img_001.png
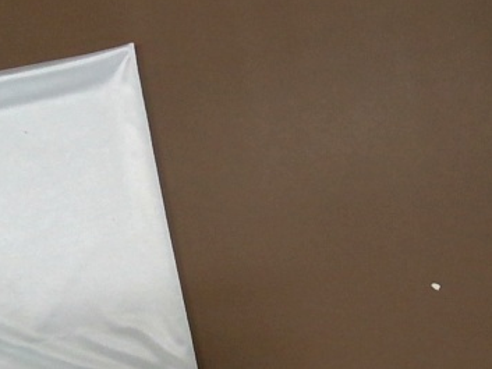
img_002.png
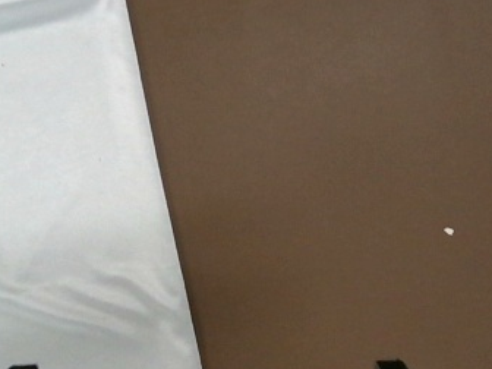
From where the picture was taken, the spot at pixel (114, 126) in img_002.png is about 623 mm away.
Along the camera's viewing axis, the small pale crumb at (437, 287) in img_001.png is 640 mm out.
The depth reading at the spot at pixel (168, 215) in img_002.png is 631 mm.
